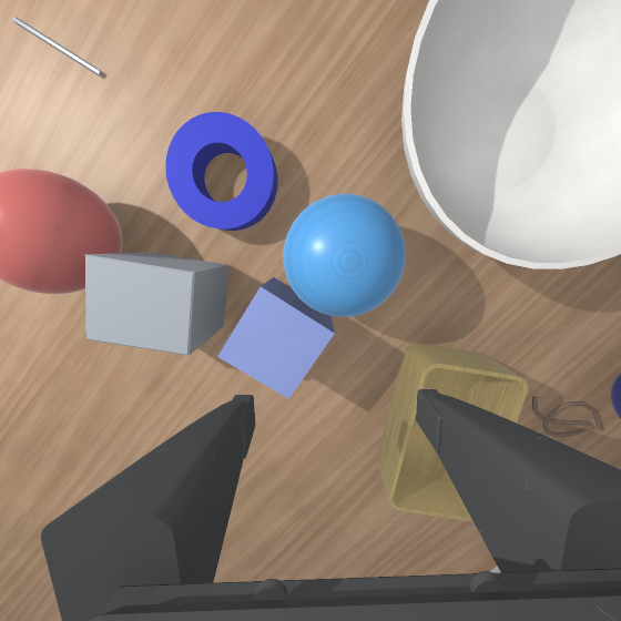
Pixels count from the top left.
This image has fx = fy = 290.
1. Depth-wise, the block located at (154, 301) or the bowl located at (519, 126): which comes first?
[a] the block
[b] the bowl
a
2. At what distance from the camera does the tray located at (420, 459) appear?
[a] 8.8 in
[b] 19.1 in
a
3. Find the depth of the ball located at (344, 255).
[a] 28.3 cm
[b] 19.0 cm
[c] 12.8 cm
c
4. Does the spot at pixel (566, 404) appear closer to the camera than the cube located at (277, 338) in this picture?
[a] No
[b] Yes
a
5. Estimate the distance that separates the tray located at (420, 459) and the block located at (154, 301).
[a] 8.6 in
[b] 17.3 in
a
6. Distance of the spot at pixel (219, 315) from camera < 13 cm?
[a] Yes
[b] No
b
